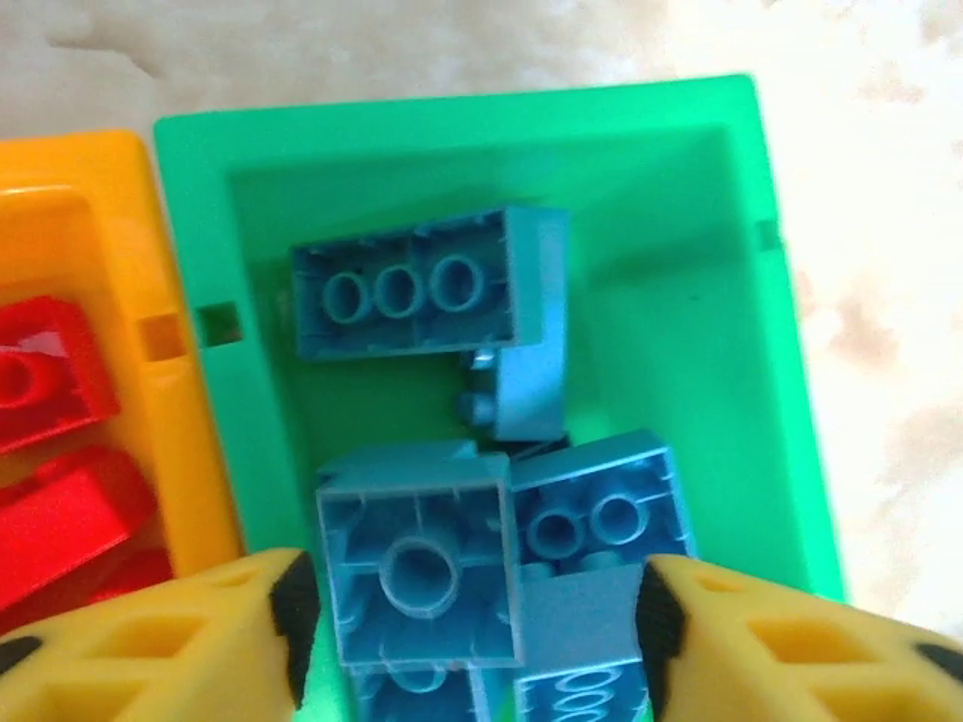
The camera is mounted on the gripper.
Toward the green container @ (683, 342): must the blue lego @ (453, 285) shift left or right in the frame?
Answer:
right
Taking the blue brick @ (604, 495) as the reference point, is the blue lego @ (453, 285) to the right or to the left in the picture?
Answer:
left
In this photo, which way must the green container @ (683, 342) travel vertically to reach the blue brick @ (604, 495): up or down?
Answer:
down
Does the blue lego @ (453, 285) have a width below 7 cm?
Answer:
yes
Which way does the blue brick @ (604, 495) have to go in the picture to reach the blue lego @ (453, 285)? Up or down?
Answer:
up
